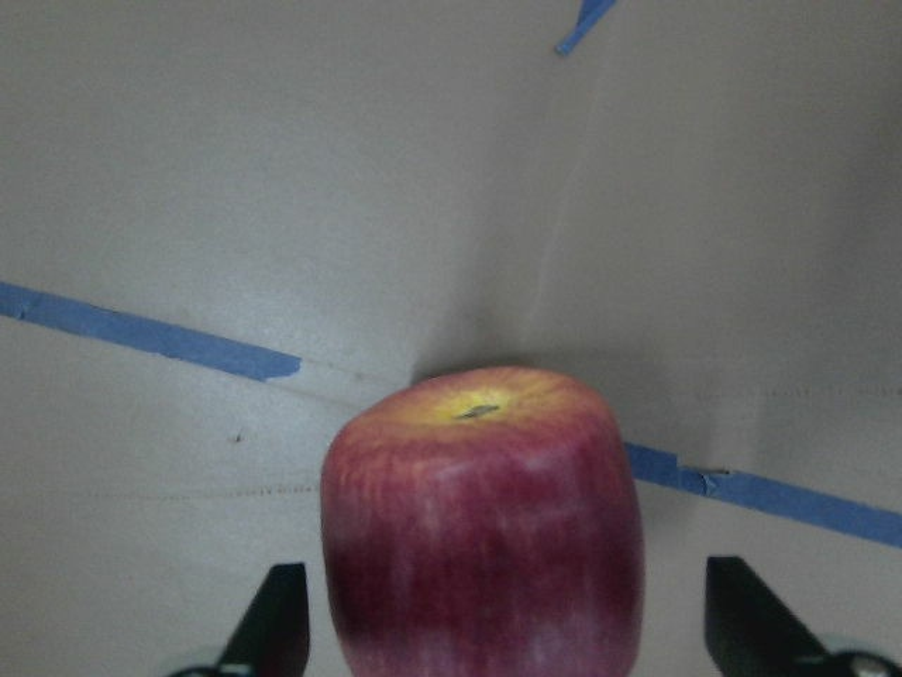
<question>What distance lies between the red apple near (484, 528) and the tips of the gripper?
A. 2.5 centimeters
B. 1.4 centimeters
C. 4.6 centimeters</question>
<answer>C</answer>
